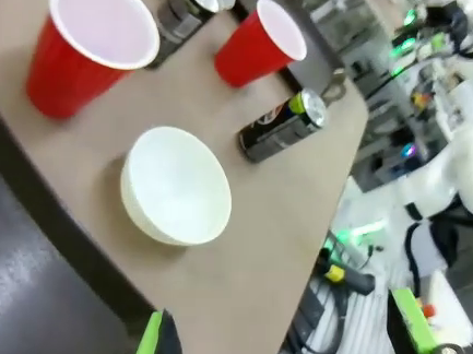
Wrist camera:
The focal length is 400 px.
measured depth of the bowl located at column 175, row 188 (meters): 0.35
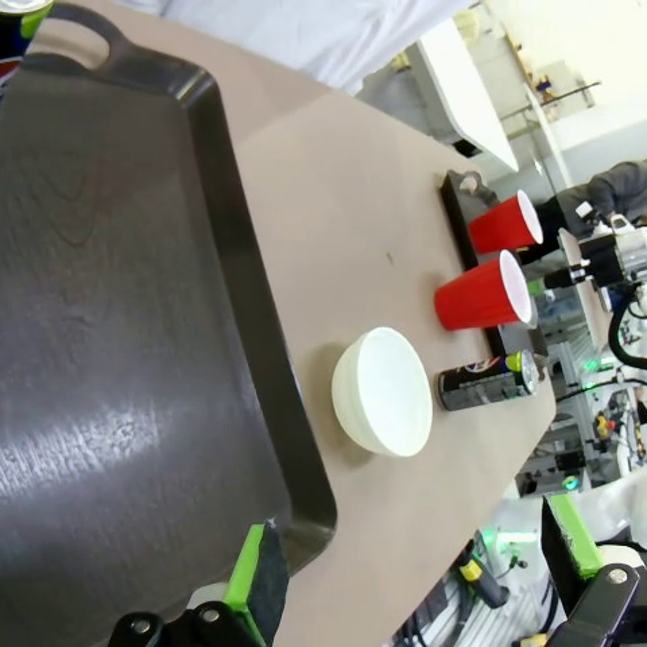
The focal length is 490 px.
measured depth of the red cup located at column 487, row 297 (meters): 0.56
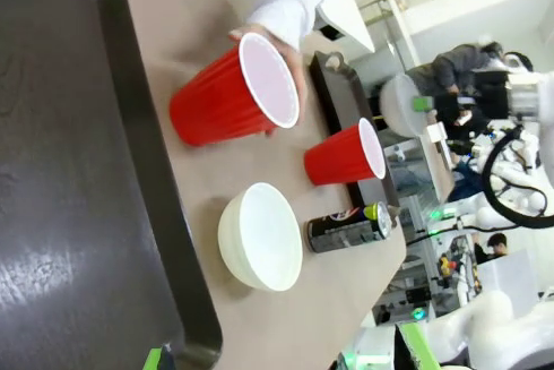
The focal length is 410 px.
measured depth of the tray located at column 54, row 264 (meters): 0.26
